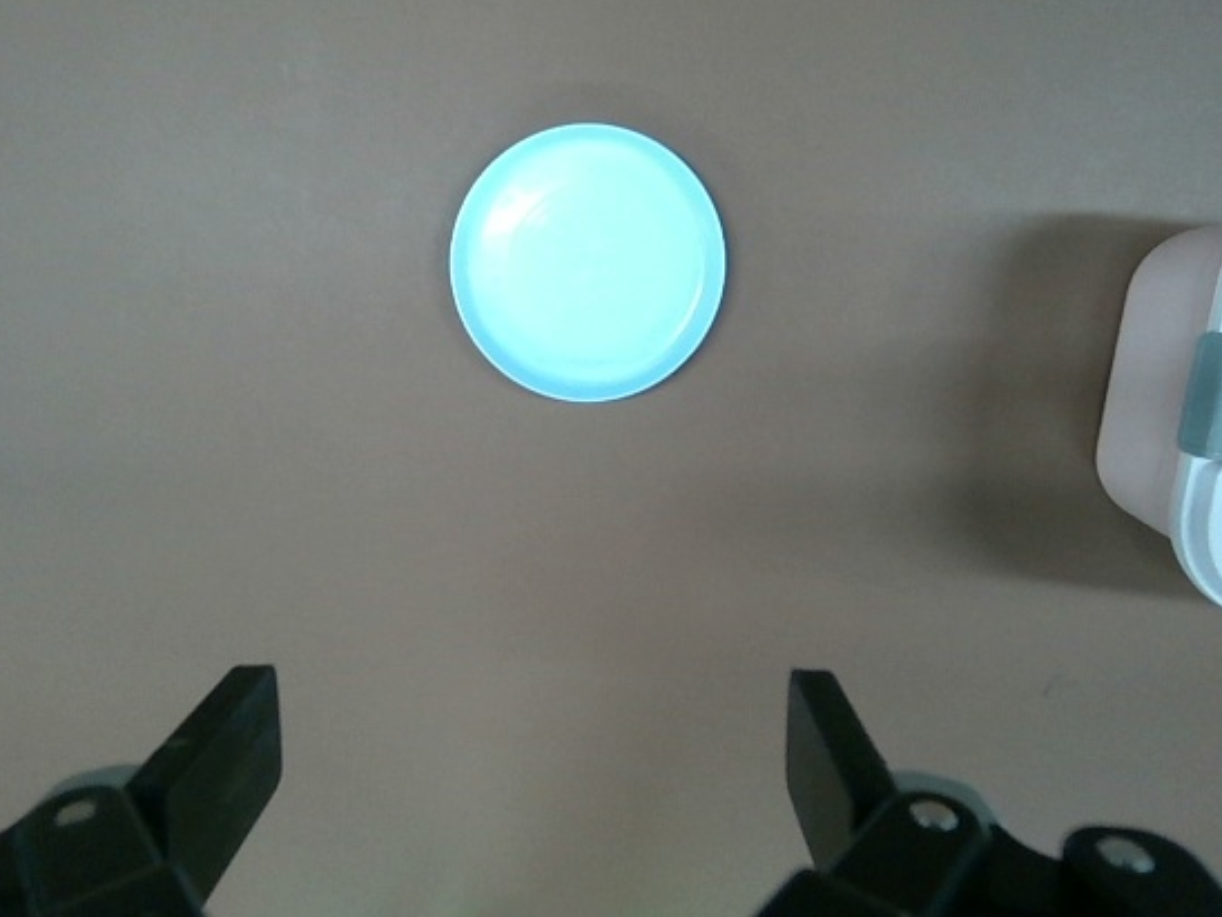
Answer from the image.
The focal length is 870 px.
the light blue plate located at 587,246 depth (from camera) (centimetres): 59
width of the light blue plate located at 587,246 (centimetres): 18
